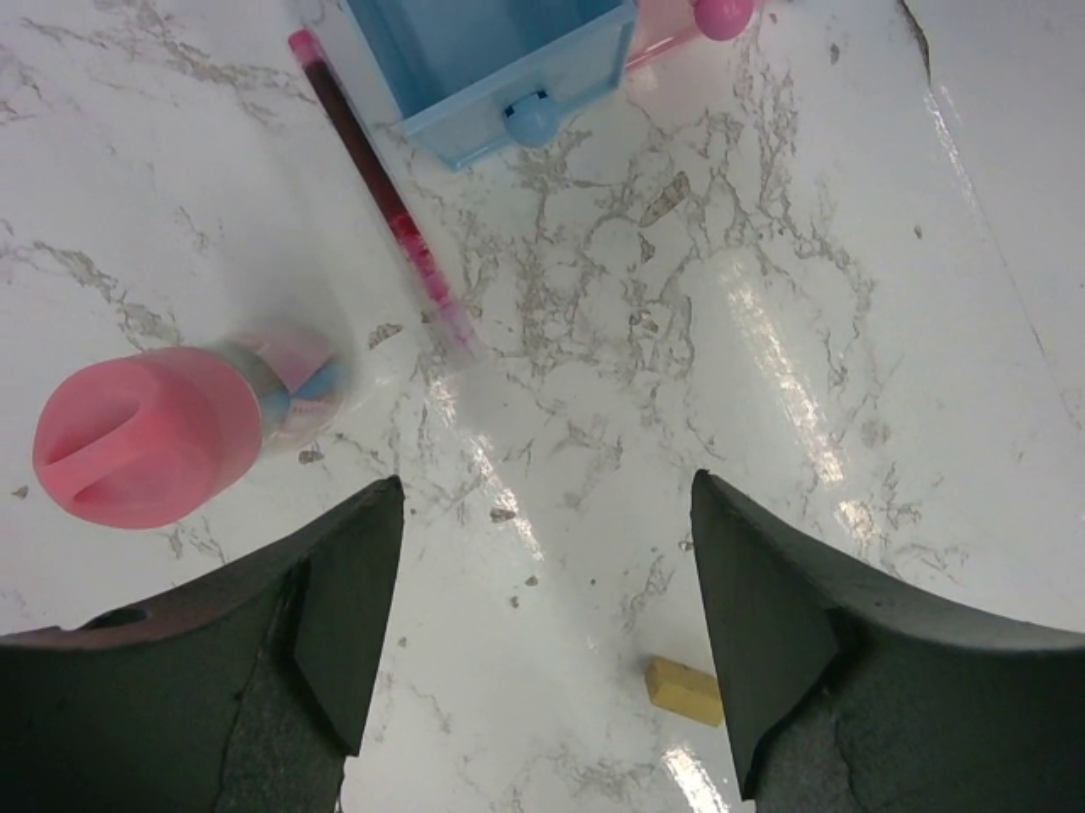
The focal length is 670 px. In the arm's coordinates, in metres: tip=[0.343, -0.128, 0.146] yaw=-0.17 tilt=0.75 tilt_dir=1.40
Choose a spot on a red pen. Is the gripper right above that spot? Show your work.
Red pen: pixel (307, 49)
Spot straight below the gripper: (548, 411)
Error right in the image ≈ -0.090 m
Error up in the image ≈ 0.141 m
Image right, in the arm's axes = (cos(yaw), sin(yaw)) = (cos(-0.17), sin(-0.17)) = (0.986, -0.169)
Image up, in the arm's axes = (-sin(yaw), cos(yaw)) = (0.169, 0.986)
Move = error right * image right + error up * image up = -0.090 * (0.986, -0.169) + 0.141 * (0.169, 0.986) = (-0.065, 0.154) m
New position = tip + move = (0.343, -0.128) + (-0.065, 0.154) = (0.278, 0.026) m
Length of the move = sqrt((-0.065)^2 + 0.154^2) = 0.167 m
Lined up (within 0.02 m)? 0.167 >= 0.02, so no
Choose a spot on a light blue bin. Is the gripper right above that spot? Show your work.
Light blue bin: pixel (521, 68)
Spot straight below the gripper: (548, 411)
Error right in the image ≈ -0.006 m
Error up in the image ≈ 0.108 m
Image right, in the arm's axes = (cos(yaw), sin(yaw)) = (cos(-0.17), sin(-0.17)) = (0.986, -0.169)
Image up, in the arm's axes = (-sin(yaw), cos(yaw)) = (0.169, 0.986)
Move = error right * image right + error up * image up = -0.006 * (0.986, -0.169) + 0.108 * (0.169, 0.986) = (0.012, 0.108) m
New position = tip + move = (0.343, -0.128) + (0.012, 0.108) = (0.355, -0.020) m
Length of the move = sqrt(0.012^2 + 0.108^2) = 0.109 m
Lined up (within 0.02 m)? 0.109 >= 0.02, so no
